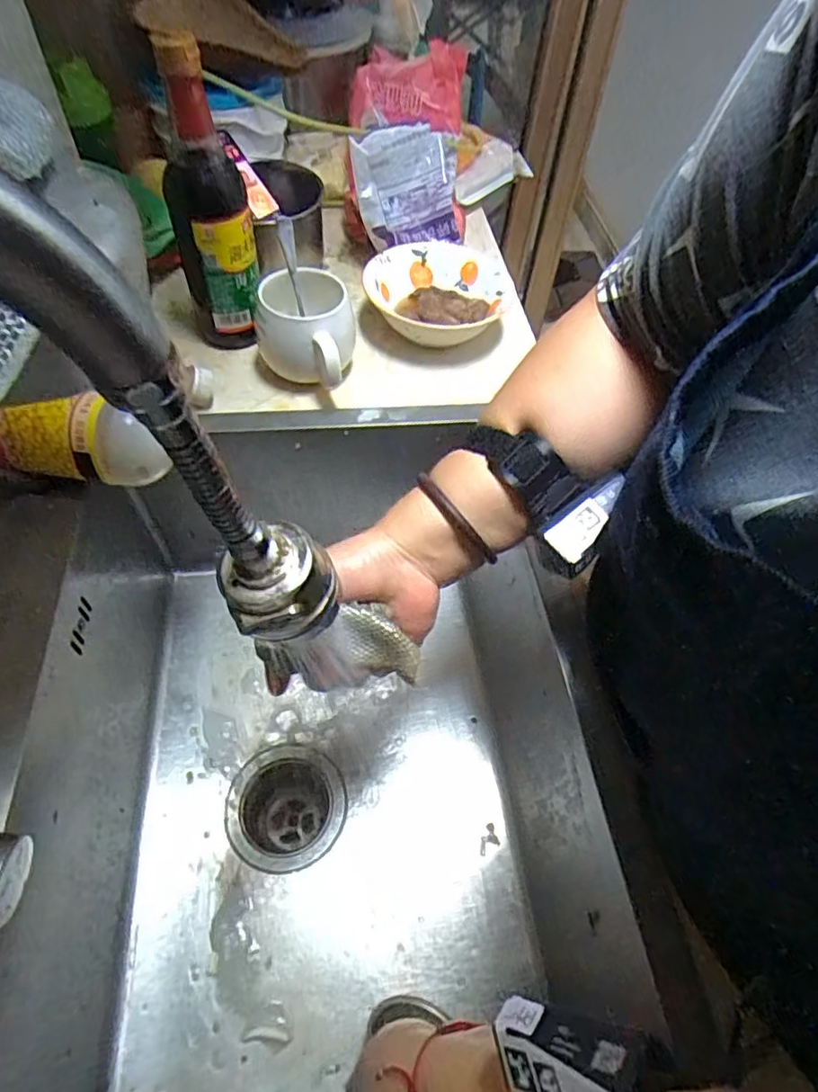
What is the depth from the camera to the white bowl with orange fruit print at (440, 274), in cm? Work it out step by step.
Edge pixels: (363, 287), (507, 287)
True size across the line of sight ≈ 15.3 cm
Size in pixels = 507 − 363 = 144 px
Focal length ≈ 580 px
Depth = focal length × true size / size in pixels = 580 × 15.3 / 144 = 61.6 cm
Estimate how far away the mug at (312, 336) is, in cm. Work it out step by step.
Edge pixels: (305, 267), (305, 386)
True size across the line of sight ≈ 11.1 cm
Size in pixels = 386 − 267 = 119 px
Depth = focal length × true size / size in pixels = 580 × 11.1 / 119 = 54.1 cm
